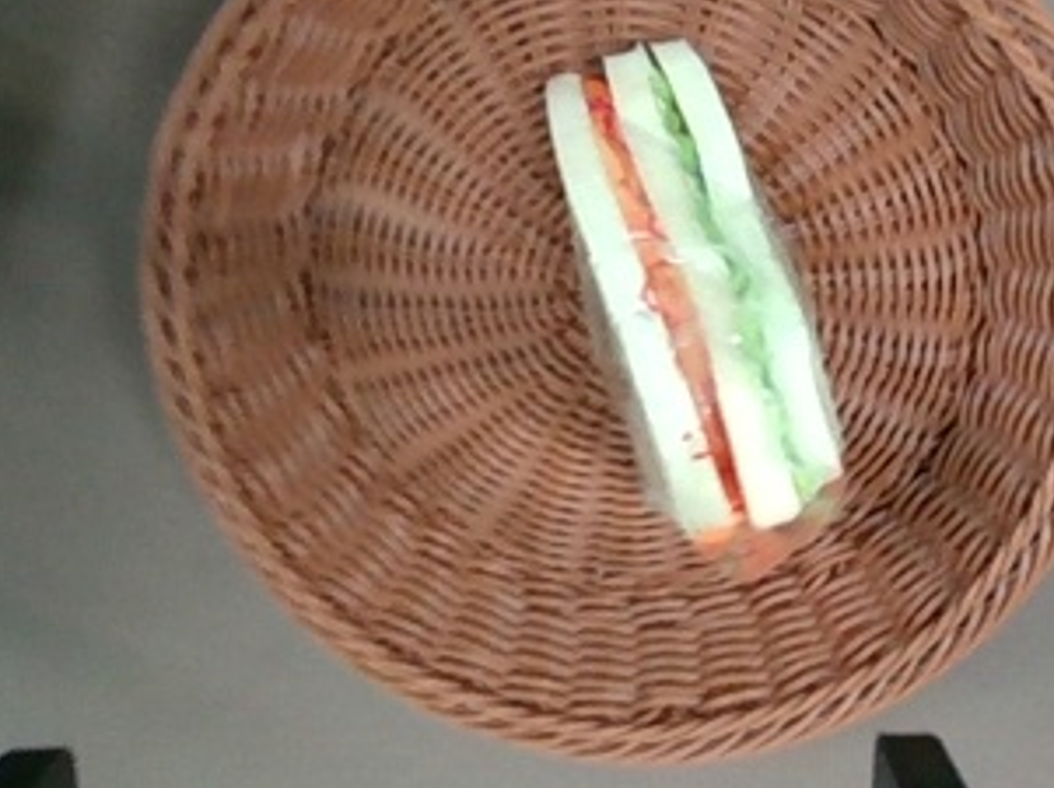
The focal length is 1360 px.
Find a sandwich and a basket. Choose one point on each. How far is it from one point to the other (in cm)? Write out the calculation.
Sandwich: pixel (712, 344), depth: about 33.8 cm
Basket: pixel (379, 376), depth: about 45.6 cm
Offset in the image plane: about 10.8 cm
Depth offset = 45.6 - 33.8 = 11.8 cm
Distance = sqrt(offset in the image plane^2 + depth offset^2) = sqrt(10.8^2 + 11.8^2) = 16.0 cm
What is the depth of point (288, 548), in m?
0.433
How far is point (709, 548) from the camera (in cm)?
33.5
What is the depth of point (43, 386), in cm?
48.1
